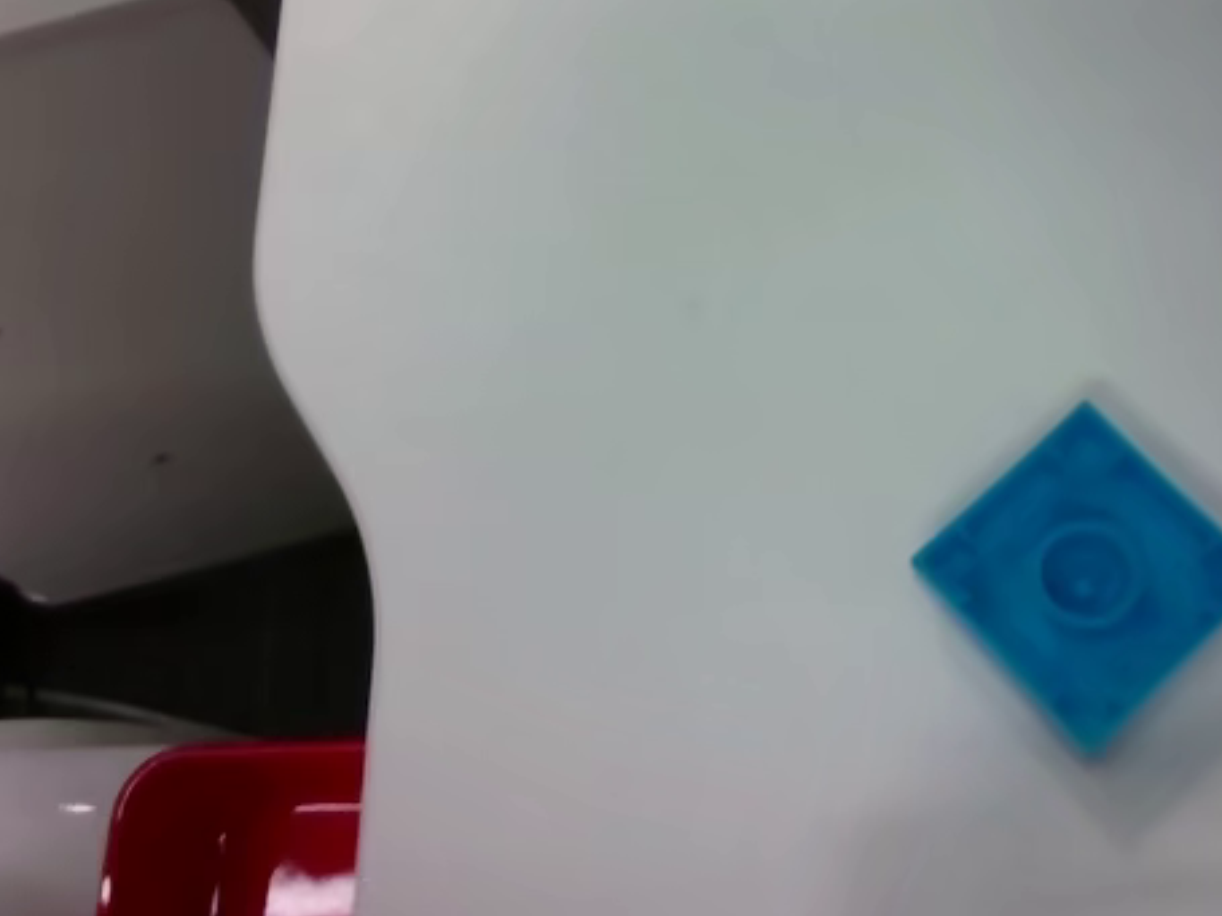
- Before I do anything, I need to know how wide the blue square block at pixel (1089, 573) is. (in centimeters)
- 3.1 centimeters
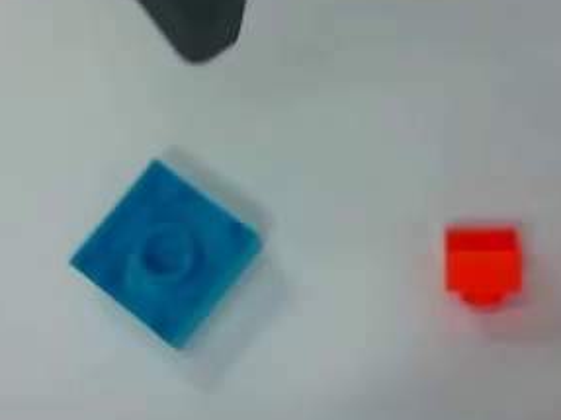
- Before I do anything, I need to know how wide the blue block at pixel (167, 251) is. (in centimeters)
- 3.1 centimeters
